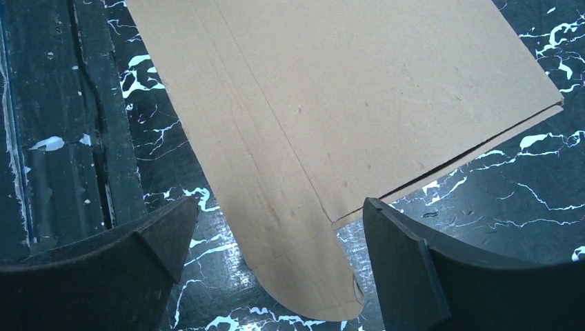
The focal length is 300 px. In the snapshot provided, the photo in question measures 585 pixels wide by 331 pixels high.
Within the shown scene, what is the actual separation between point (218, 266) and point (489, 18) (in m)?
0.28

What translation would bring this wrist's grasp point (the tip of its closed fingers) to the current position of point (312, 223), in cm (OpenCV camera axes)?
(2.0, 1.7, 3.9)

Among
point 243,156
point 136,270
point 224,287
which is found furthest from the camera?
point 224,287

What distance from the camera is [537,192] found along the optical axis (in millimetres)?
251

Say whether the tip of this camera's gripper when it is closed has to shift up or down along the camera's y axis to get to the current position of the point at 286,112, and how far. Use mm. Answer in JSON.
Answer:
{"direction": "up", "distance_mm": 56}

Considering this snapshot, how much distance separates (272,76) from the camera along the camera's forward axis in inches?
8.21

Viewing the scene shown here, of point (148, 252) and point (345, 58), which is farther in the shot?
point (345, 58)

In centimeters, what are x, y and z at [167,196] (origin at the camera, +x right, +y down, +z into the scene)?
(-10.8, 2.4, 25.7)

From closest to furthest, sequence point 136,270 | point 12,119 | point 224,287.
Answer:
1. point 136,270
2. point 224,287
3. point 12,119

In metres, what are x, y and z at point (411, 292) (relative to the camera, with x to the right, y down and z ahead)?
(0.036, 0.038, 0.090)

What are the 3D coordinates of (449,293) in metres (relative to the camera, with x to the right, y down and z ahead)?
(0.036, 0.029, 0.069)

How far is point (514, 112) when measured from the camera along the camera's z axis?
0.658ft

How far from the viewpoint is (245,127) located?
202 millimetres

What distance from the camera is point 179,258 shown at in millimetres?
127

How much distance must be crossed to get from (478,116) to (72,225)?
0.33 metres

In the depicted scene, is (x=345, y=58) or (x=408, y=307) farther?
(x=345, y=58)

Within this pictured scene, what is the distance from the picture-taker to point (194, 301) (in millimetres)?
241

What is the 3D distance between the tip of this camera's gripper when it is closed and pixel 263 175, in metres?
0.05

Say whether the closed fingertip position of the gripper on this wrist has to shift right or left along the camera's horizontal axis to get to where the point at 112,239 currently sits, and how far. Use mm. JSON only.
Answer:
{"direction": "left", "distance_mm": 47}

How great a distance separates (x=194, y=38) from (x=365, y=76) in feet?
0.41

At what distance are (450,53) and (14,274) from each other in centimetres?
24.6

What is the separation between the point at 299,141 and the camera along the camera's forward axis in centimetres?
19.9

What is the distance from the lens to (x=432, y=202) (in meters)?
0.25

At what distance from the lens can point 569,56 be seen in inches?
10.79

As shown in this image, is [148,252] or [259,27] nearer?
[148,252]

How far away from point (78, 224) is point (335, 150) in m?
0.23

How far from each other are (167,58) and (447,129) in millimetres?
200
